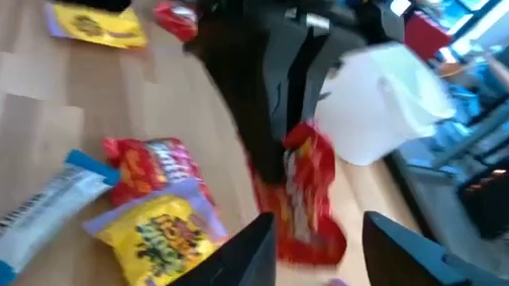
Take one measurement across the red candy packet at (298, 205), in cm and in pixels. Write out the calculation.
Actual span ≈ 6.2 cm
Opposite edges: (288, 134), (307, 264)
Span in the image = sqrt((307 - 288)^2 + (264 - 134)^2) = 131 px
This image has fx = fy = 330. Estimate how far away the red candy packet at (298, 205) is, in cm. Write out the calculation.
Distance = focal length * actual span / span in the image = 330 * 6.2 / 131 = 15.6 cm
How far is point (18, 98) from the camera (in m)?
0.218
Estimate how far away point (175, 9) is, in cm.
37.0
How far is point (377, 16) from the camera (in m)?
0.182
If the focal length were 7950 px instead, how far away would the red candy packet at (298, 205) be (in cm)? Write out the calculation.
Distance = focal length * actual span / span in the image = 7950 * 6.2 / 131 = 376.3 cm
